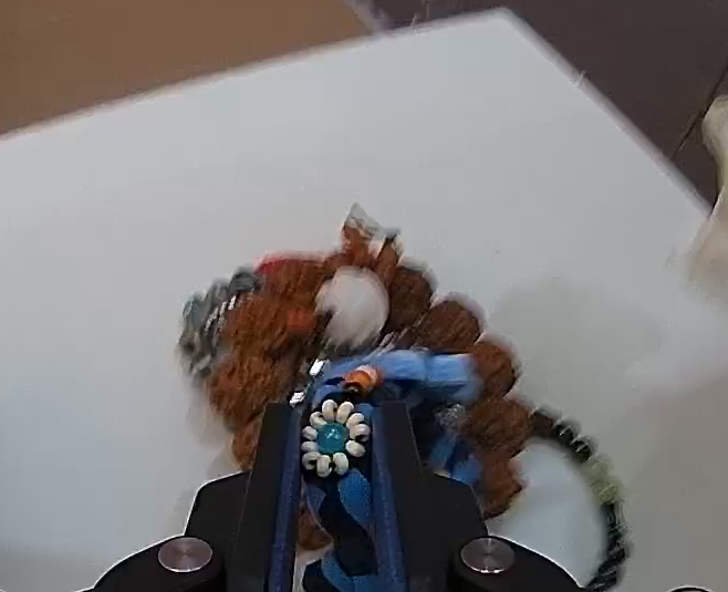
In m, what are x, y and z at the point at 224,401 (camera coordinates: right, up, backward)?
(-0.035, -0.027, -0.167)

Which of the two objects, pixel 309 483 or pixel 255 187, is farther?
pixel 255 187

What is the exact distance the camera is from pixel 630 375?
0.22 m

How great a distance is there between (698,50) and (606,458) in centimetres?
54.7

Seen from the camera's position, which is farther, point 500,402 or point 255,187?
point 255,187

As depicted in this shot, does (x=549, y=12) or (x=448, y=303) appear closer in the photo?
(x=448, y=303)

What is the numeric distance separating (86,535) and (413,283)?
116mm

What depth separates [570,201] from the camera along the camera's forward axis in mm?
257

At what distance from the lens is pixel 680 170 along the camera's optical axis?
66.4 centimetres

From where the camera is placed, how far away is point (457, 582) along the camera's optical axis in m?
0.08

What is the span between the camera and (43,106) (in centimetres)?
85.5

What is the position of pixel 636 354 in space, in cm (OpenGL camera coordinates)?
(9.4, -2.1, -22.3)

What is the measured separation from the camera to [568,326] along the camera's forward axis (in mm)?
225

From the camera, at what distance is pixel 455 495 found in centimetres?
9.8

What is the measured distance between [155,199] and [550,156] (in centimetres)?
15.7

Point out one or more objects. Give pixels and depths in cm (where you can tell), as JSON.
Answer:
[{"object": "white table", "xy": [16, 298], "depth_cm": 19.9}, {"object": "blue braided bracelet", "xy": [359, 541]}]

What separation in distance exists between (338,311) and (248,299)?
0.083 ft

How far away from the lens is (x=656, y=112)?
2.174 feet
